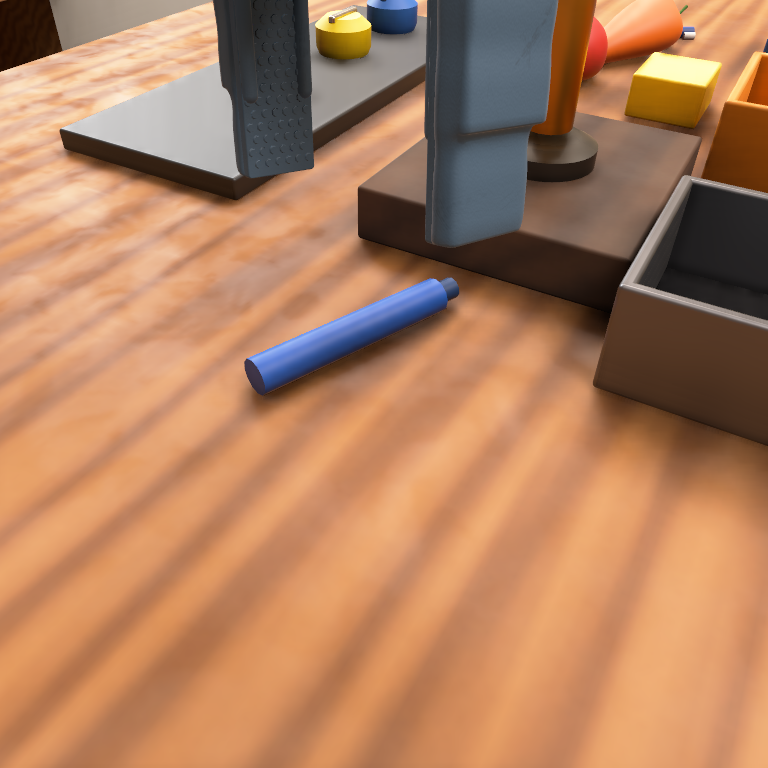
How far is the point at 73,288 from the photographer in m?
0.347

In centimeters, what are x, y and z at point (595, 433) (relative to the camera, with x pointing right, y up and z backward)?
(8.1, -1.9, -27.8)

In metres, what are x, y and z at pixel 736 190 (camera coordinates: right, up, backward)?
(0.159, 0.087, -0.326)

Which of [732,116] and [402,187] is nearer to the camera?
[402,187]

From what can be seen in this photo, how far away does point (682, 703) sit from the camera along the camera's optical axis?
19.9 cm

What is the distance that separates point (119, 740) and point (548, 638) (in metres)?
0.121

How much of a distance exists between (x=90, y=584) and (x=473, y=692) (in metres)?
0.120

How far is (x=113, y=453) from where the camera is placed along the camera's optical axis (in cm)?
26.6

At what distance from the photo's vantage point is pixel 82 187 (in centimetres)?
42.6

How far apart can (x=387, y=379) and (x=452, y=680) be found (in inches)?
5.12

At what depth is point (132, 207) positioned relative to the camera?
409mm

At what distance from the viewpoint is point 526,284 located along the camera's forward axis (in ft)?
1.148

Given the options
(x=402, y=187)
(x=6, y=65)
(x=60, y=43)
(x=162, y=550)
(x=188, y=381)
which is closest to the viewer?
(x=162, y=550)

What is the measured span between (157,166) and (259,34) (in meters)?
0.212

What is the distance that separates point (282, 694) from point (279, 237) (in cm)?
25.0

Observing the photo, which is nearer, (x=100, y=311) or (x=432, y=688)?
(x=432, y=688)

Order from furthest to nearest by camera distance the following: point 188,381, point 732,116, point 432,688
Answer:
point 732,116 > point 188,381 > point 432,688

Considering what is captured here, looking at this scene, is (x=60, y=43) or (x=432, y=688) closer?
(x=432, y=688)

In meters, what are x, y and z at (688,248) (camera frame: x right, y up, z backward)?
(0.147, 0.066, -0.351)

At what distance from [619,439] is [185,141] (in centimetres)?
32.0

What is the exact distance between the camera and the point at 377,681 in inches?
7.95

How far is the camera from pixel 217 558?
23.2cm

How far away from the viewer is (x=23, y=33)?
1931mm
